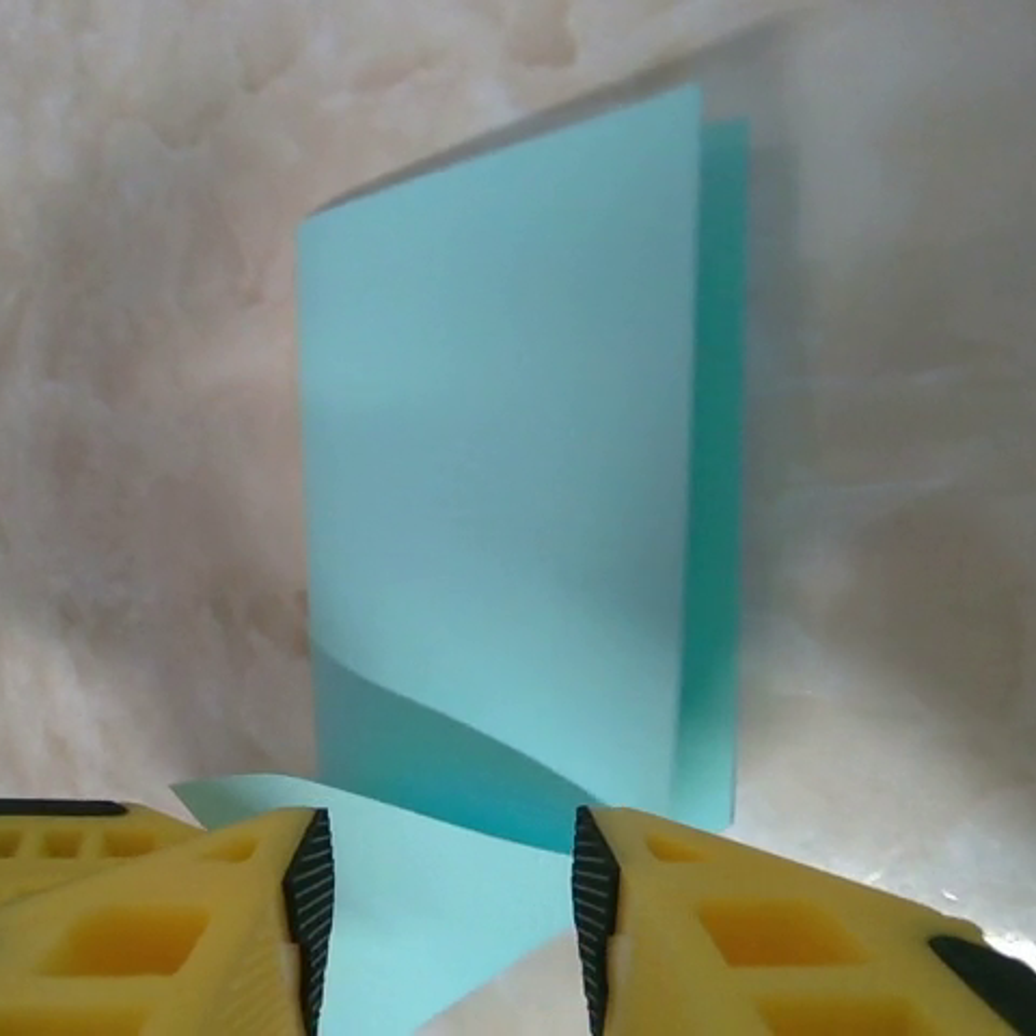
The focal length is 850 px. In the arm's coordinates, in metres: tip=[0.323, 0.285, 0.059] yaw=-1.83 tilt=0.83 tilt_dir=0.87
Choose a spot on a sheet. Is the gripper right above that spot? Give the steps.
Sheet: pixel (503, 475)
Spot straight below the gripper: (677, 732)
Gap right in the image: about -0.033 m
Gap up in the image: about 0.038 m
Image right, in the arm's axes = (cos(yaw), sin(yaw)) = (cos(-1.83), sin(-1.83)) = (-0.256, -0.967)
Image up, in the arm's axes = (-sin(yaw), cos(yaw)) = (0.967, -0.256)
Move = gap right * image right + gap up * image up = -0.033 * (-0.256, -0.967) + 0.038 * (0.967, -0.256) = (0.045, 0.022) m
Goal = tip + move = (0.323, 0.285) + (0.045, 0.022) = (0.368, 0.307) m
Length of the move = sqrt(0.045^2 + 0.022^2) = 0.050 m
Lined up (within 0.02 m)? 0.050 >= 0.02, so no
